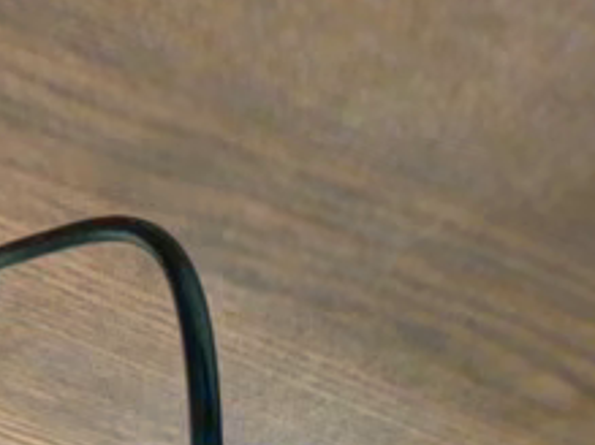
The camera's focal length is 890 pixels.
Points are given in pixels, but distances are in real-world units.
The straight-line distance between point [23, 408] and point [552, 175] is 15.1 centimetres.
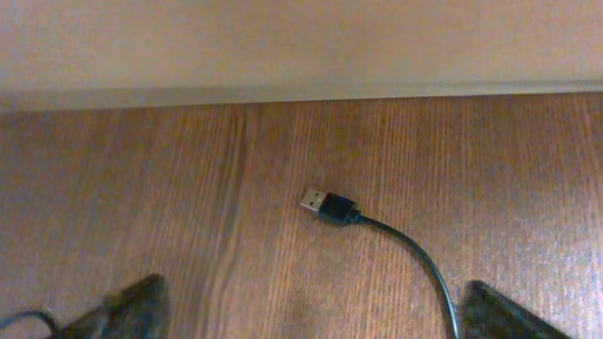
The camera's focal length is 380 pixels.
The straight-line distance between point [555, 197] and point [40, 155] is 37.6 centimetres.
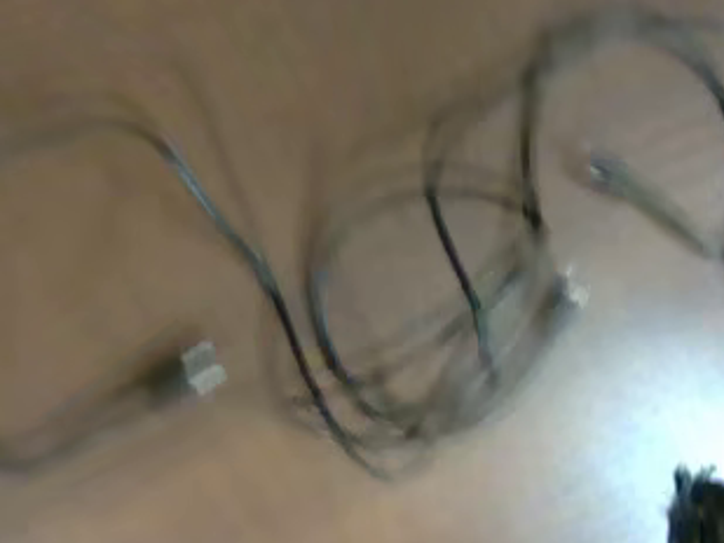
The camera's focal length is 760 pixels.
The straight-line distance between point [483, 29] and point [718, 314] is 16.9 centimetres.
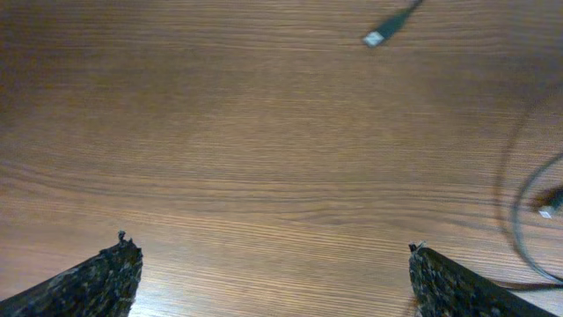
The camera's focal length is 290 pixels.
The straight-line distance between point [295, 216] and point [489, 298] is 20.4 centimetres.
